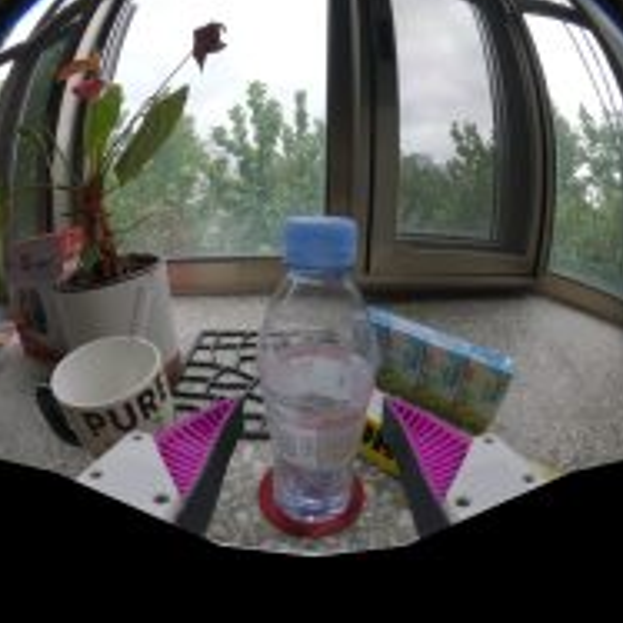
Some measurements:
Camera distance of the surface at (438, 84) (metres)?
Roughly 0.506 metres.
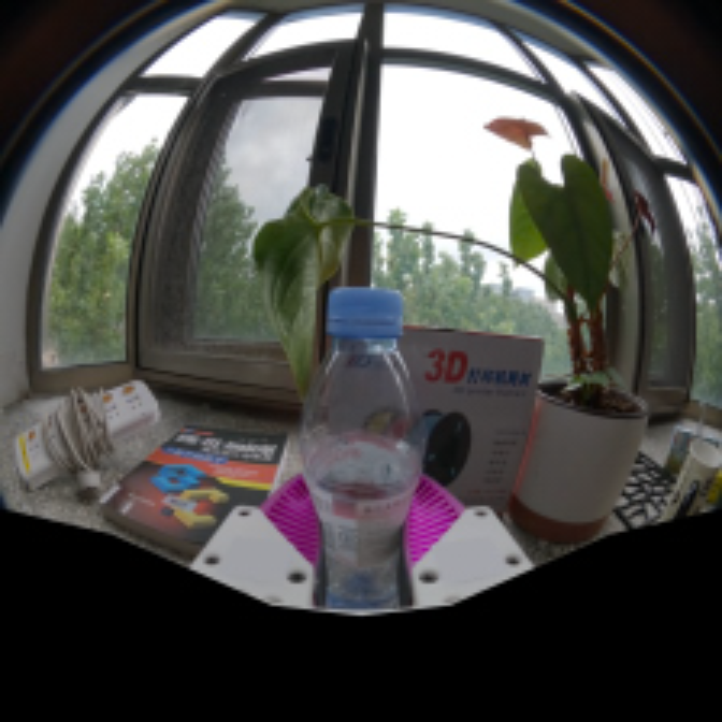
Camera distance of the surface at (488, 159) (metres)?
Roughly 0.508 metres.
